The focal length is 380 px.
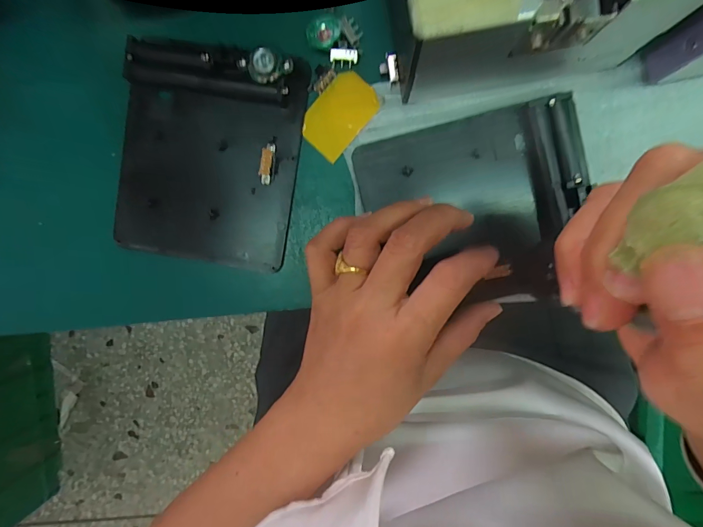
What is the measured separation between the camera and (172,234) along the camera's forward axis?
0.786 ft

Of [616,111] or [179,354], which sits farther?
[179,354]

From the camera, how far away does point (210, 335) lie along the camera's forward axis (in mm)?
1014

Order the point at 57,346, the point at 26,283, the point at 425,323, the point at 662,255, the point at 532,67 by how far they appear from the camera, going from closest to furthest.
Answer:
the point at 662,255
the point at 425,323
the point at 532,67
the point at 26,283
the point at 57,346

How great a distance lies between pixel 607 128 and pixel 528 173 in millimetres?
52

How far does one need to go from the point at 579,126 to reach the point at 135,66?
0.265 m

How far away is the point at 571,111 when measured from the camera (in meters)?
0.222

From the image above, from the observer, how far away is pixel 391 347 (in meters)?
0.184

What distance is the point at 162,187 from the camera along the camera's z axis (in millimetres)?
236

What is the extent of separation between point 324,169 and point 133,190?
0.119 meters

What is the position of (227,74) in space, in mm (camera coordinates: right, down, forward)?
(-73, -112, 224)

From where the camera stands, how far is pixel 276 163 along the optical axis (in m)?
0.235

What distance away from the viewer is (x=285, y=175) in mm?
237

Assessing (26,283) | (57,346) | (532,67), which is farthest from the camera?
(57,346)

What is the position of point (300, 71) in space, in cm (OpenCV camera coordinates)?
(-3.1, -11.6, 23.0)

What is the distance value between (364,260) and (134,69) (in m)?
0.178

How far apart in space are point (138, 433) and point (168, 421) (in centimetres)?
10.2

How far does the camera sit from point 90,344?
41.06 inches

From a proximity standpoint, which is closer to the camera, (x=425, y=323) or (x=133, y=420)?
(x=425, y=323)

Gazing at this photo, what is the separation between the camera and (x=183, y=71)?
0.730 feet

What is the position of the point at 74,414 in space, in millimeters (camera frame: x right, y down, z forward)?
(-757, 413, 1038)

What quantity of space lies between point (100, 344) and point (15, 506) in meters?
0.419

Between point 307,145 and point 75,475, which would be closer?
point 307,145
